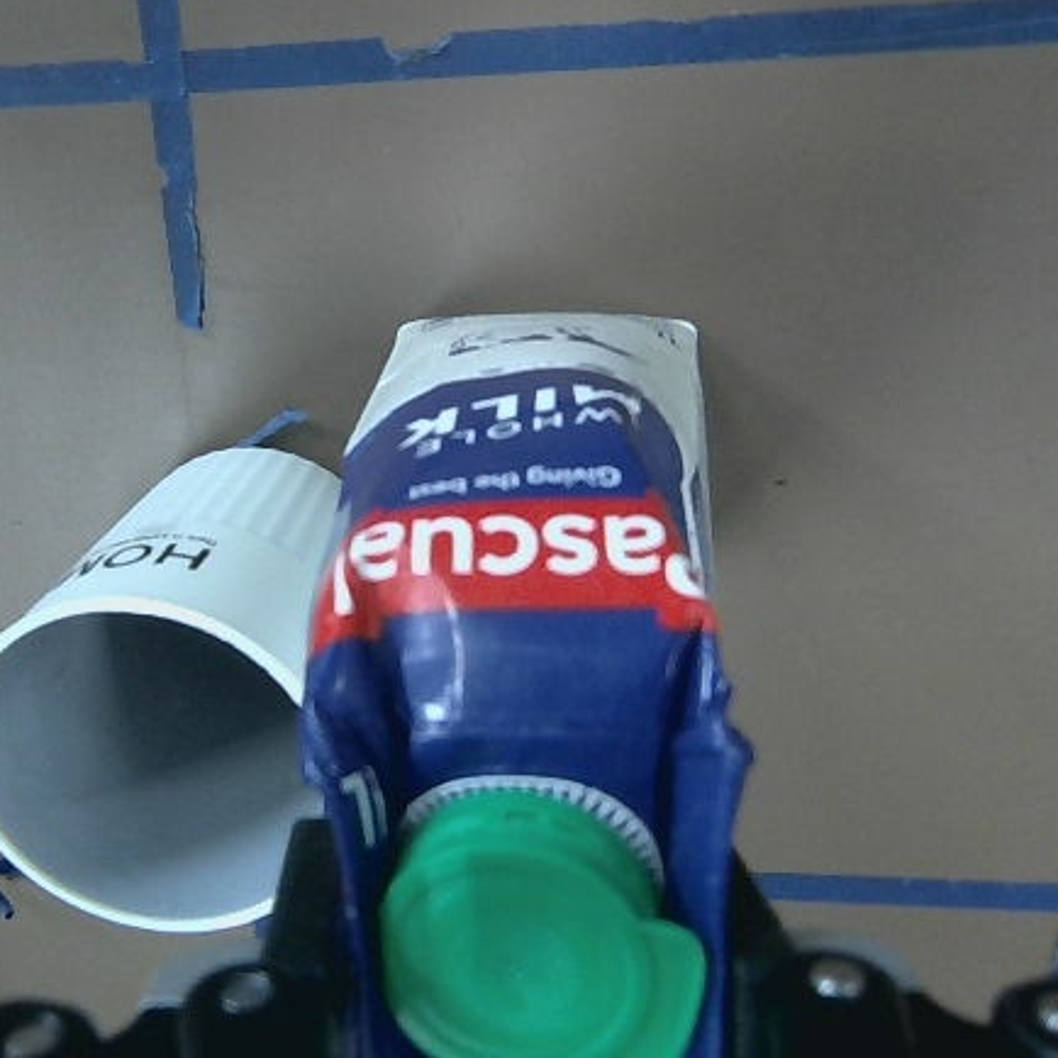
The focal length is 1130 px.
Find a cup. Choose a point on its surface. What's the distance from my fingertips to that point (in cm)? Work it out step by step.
Where the fingertips would meet: pixel (500, 881), depth ≈ 16.0 cm
Cup: pixel (115, 747), depth ≈ 28.5 cm
Forward = object depth - fingertip depth = 28.5 - 16.0 = 12.5 cm
Right of the fingertips ≈ -8.7 cm
Down from the fingertips ≈ 1.1 cm
Straight-line distance = √(forward² + right² + down²) = √(12.5² + (-8.7)² + 1.1²) = 15.3 cm
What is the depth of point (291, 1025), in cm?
10.6
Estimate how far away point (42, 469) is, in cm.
32.2
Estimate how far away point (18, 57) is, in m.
0.282
